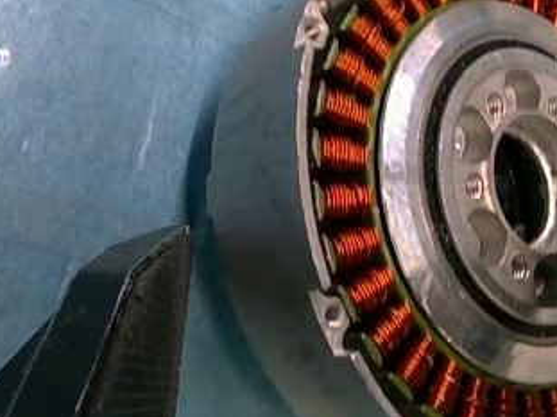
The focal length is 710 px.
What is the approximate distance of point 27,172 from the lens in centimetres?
9.5

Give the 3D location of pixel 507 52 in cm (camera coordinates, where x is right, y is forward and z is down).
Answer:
(3.7, 11.1, -2.5)

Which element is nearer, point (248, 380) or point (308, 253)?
point (308, 253)

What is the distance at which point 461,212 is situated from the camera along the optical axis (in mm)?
98

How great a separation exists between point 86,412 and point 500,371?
5.9 centimetres

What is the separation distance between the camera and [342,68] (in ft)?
0.31

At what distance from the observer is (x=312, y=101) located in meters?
0.09

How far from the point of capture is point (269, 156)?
9.2 cm

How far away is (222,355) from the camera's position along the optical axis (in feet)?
0.35

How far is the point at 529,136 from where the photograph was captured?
0.373 feet

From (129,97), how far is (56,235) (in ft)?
0.08

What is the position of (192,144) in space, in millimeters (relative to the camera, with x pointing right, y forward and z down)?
(-13, 109, -10)

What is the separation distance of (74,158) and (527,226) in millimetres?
71

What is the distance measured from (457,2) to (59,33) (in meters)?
0.06

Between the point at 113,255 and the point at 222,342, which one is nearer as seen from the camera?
the point at 113,255

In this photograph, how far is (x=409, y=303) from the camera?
0.308 feet

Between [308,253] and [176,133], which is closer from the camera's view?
[308,253]

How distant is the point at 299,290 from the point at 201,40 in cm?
4.6

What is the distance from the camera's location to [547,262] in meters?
0.11

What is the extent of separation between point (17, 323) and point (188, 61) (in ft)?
0.15

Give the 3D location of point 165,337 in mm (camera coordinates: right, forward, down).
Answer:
(-14, 87, 16)
